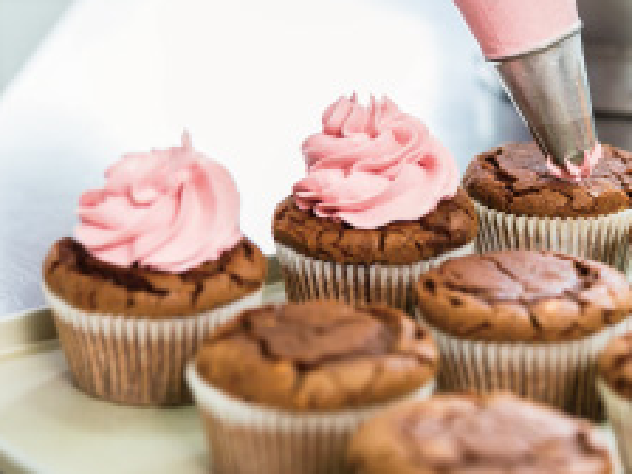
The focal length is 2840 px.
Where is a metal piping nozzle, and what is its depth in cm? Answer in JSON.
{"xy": [554, 100], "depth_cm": 95.2}
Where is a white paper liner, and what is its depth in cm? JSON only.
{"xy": [280, 444], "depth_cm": 81.2}
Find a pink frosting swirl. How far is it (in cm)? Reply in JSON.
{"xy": [162, 210], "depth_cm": 89.3}
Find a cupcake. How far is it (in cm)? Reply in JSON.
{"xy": [150, 275], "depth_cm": 88.7}
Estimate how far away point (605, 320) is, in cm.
87.0
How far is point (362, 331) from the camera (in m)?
0.84
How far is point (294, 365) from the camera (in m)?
0.82
